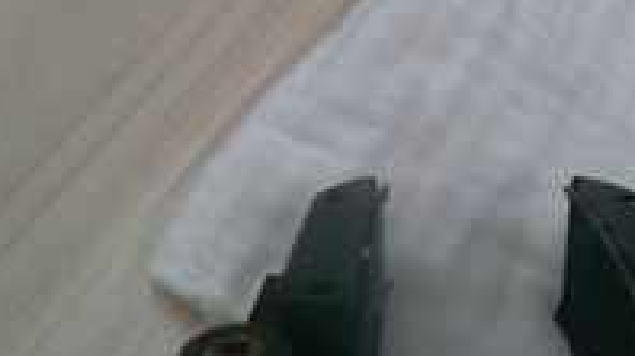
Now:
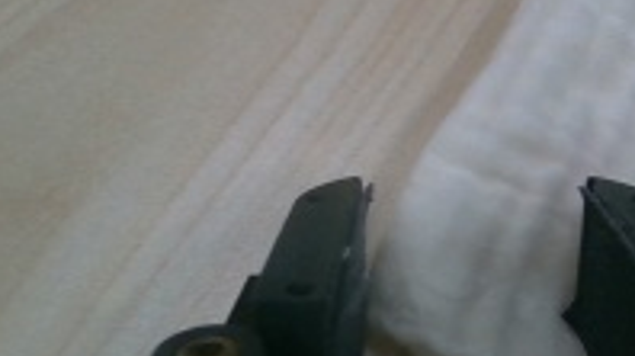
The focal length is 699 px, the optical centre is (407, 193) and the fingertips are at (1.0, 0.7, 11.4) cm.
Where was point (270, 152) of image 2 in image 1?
[126, 141]
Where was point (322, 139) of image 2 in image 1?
[180, 129]
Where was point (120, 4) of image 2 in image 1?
out of view
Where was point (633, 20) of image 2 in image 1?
out of view
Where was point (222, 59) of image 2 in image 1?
[84, 50]
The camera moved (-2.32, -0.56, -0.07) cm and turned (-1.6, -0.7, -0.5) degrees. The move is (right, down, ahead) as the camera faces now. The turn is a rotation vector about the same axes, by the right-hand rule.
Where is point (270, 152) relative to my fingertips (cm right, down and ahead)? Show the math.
Same point in image 1: (126, 141)
Lens distortion: small
Corrected for the turn = (126, 141) rotated by (1.6, 0.7, 0.5) degrees = (136, 119)
Disparity in x = 136 - 270 = -134 px
Pixels from centre = 136 - 407 = -271 px
Depth = (focal length * move right - pixels from centre * move ahead) / disparity = (699 * (-2.32) - (-271) * (-0.07)) / (-134) = (-1621.68 - 18.97) / (-134) = -1640.65 / (-134) = 12.2 cm
Right of the camera = (x - centre x) * depth / focal length = (270 - 407) * 12.2 / 699 = -2.4 cm
Down from the camera = (y - centre y) * depth / focal length = (152 - 193) * 12.2 / 699 = -0.7 cm
Offset = (right, down, depth) - fingertips = (-2.4, -0.7, 12.2) - (1.0, 0.7, 11.4) = (-3.4, -1.4, 0.8) cm
Would closing now pinch that exact spot? maybe
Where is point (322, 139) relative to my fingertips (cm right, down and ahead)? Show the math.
Same point in image 1: (180, 129)
Lens distortion: small
Corrected for the turn = (180, 129) rotated by (1.6, 0.7, 0.5) degrees = (189, 108)
Disparity in x = 189 - 322 = -133 px
Pixels from centre = 189 - 407 = -218 px
Depth = (focal length * move right - pixels from centre * move ahead) / disparity = (699 * (-2.32) - (-218) * (-0.07)) / (-133) = (-1621.68 - 15.26) / (-133) = -1636.94 / (-133) = 12.3 cm
Right of the camera = (x - centre x) * depth / focal length = (322 - 407) * 12.3 / 699 = -1.5 cm
Down from the camera = (y - centre y) * depth / focal length = (139 - 193) * 12.3 / 699 = -1.0 cm
Offset = (right, down, depth) - fingertips = (-1.5, -1.0, 12.3) - (1.0, 0.7, 11.4) = (-2.5, -1.7, 0.9) cm
Would closing now pinch that exact spot? maybe
